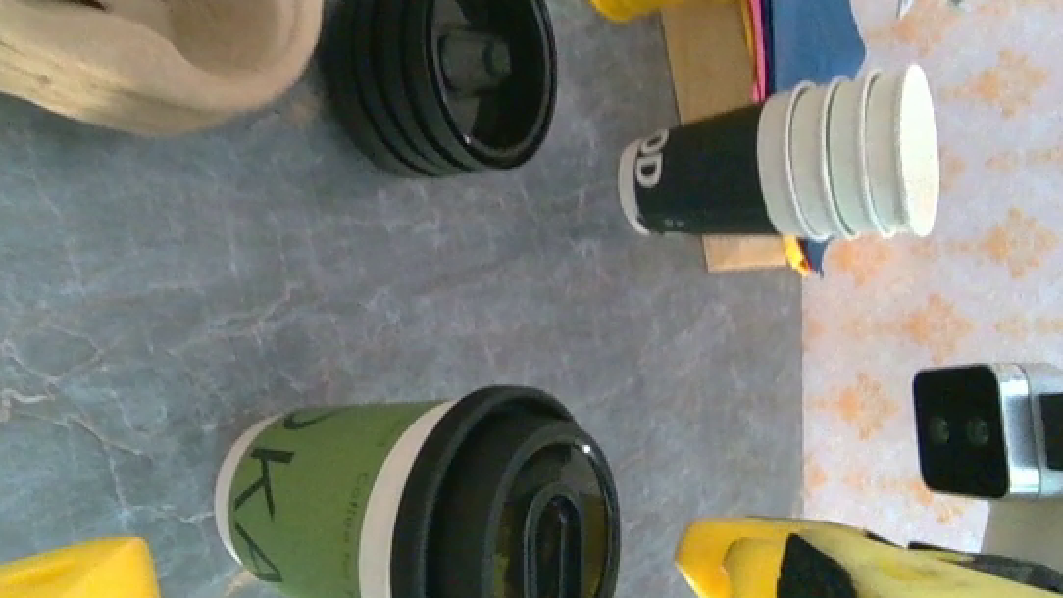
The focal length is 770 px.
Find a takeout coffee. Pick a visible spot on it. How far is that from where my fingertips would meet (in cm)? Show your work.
Where the fingertips would meet: pixel (463, 573), depth ≈ 9.4 cm
Takeout coffee: pixel (424, 551), depth ≈ 18.8 cm
Ahead = object depth - fingertip depth = 18.8 - 9.4 = 9.4 cm
Right of the fingertips ≈ -0.8 cm
Down from the fingertips ≈ 3.0 cm
Distance = sqrt(ahead^2 + right^2 + down^2) = sqrt(9.4^2 + (-0.8)^2 + 3.0^2) = 9.9 cm
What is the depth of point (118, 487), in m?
0.250
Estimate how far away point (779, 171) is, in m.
0.403
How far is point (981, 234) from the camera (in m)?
0.668
